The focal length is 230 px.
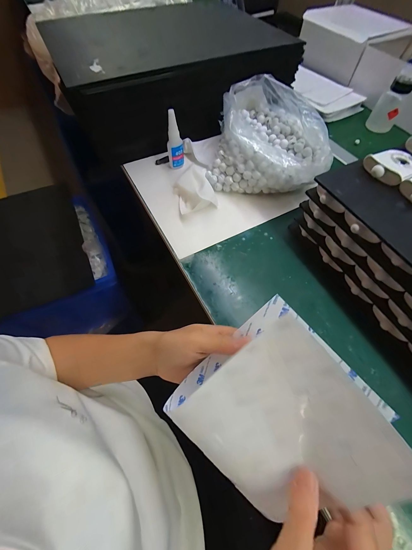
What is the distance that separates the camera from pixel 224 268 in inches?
15.11

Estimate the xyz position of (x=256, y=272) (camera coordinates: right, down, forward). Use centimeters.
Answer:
(8.3, -0.5, 37.8)

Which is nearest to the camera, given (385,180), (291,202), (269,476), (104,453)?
(269,476)

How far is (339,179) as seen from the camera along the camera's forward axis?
0.324m

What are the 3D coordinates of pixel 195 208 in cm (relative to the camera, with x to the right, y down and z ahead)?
(-1.9, -12.5, 43.1)

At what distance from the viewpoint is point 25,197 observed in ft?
2.595

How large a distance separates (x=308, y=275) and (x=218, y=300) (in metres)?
0.155

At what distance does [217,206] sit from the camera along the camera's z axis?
44.4 centimetres

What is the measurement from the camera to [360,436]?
0.535 feet

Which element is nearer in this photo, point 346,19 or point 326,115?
point 326,115

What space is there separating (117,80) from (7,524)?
0.551 m

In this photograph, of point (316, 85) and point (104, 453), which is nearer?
point (104, 453)

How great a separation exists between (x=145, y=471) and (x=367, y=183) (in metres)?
0.501

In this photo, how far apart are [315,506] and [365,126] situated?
2.638 feet

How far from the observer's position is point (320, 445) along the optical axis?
0.177 m

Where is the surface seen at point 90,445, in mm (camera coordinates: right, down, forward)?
(-114, 168, 226)

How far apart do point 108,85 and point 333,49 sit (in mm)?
900

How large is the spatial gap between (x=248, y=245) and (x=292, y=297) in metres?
0.117

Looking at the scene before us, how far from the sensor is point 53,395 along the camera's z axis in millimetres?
245

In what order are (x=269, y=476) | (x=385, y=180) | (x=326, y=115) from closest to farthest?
(x=269, y=476) → (x=385, y=180) → (x=326, y=115)

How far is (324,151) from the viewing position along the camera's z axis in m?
0.381

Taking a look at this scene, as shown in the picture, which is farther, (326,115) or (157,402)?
(326,115)

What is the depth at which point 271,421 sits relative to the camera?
190 millimetres
